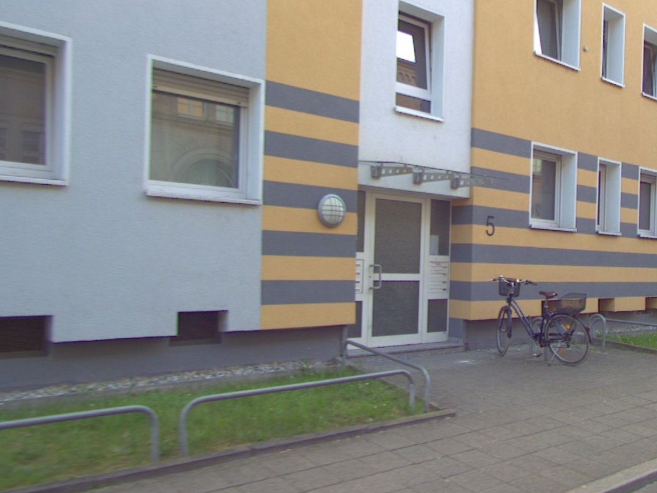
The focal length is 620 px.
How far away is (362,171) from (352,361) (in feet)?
7.76

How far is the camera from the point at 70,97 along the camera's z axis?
247 inches

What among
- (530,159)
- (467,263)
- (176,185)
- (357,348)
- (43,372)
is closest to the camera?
(43,372)

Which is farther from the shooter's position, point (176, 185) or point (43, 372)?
point (176, 185)

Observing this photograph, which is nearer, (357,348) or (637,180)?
(357,348)

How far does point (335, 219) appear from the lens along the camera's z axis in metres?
7.72

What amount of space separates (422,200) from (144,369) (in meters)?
4.45

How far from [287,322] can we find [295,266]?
0.64 meters

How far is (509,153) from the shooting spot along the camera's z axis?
31.1ft

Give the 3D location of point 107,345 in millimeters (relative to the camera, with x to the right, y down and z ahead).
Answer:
(-2165, 958, 6596)

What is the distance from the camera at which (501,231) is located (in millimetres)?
9431

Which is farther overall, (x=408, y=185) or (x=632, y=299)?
(x=632, y=299)

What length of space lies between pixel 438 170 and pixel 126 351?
15.3ft

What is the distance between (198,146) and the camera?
7.49 metres

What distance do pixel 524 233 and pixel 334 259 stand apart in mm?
3662

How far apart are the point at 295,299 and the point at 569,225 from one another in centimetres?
557

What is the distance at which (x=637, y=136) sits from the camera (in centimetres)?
1150

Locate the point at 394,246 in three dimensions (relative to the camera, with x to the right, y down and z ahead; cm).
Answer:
(96, -1, 886)

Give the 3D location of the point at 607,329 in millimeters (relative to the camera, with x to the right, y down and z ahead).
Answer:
(5127, 1462, 10775)

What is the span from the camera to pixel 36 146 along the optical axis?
21.3 ft

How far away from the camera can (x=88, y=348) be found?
649 centimetres

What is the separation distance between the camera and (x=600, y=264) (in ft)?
35.5

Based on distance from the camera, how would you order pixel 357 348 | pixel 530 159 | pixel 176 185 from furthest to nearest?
pixel 530 159 → pixel 357 348 → pixel 176 185
